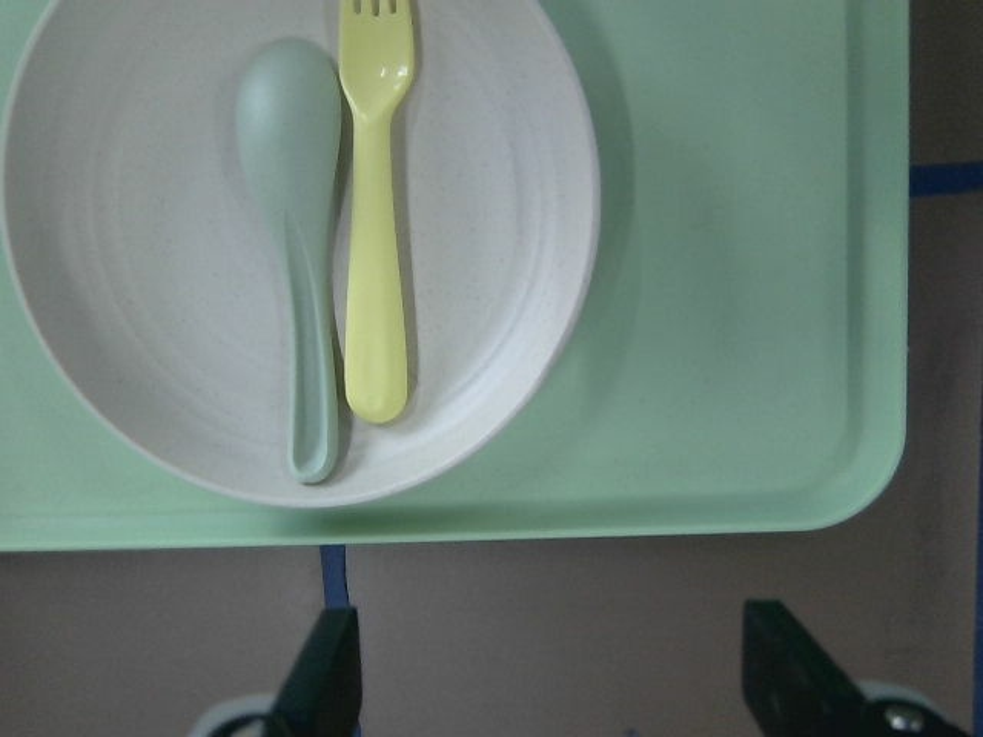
<question>Measure how far the fork at (377, 231) is from the gripper's fingertips. Tell me briefly.</question>
<answer>Around 0.145 meters, I'd say.</answer>
